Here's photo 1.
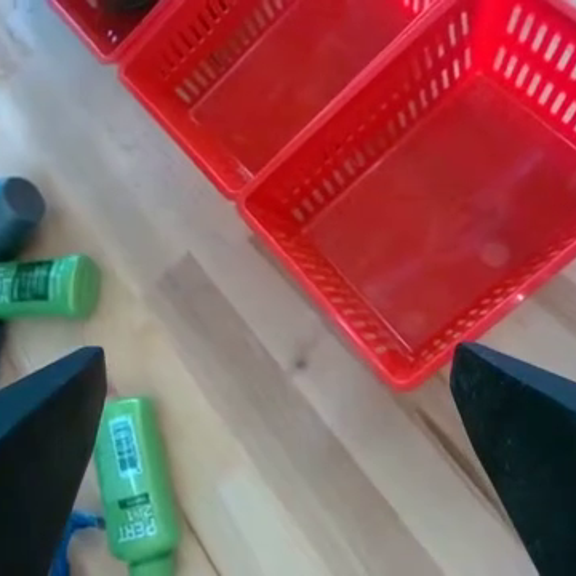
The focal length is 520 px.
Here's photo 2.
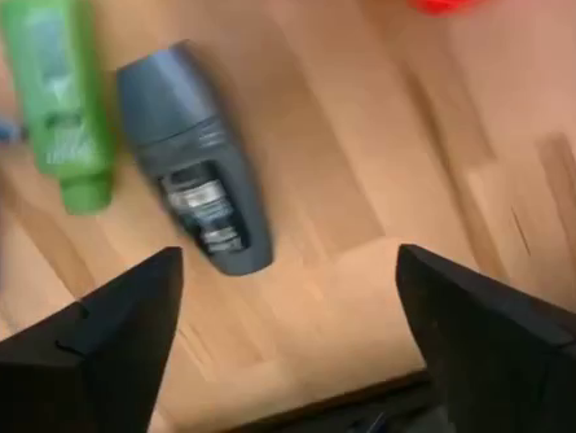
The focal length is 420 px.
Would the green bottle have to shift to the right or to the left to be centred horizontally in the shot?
right
